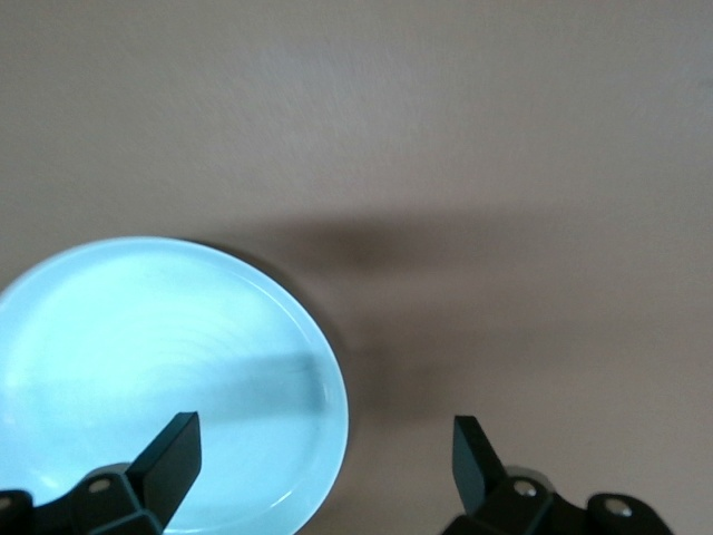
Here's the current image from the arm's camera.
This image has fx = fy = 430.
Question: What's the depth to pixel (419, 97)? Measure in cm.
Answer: I'd estimate 20.5 centimeters.

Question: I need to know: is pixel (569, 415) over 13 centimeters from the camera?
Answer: Yes.

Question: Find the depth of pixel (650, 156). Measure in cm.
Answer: Depth: 21.6 centimeters.

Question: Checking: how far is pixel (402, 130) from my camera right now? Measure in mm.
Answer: 207 millimeters from the camera.

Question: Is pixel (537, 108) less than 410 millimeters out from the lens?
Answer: Yes.

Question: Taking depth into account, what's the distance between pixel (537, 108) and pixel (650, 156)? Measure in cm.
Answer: They're about 6.4 centimeters apart.

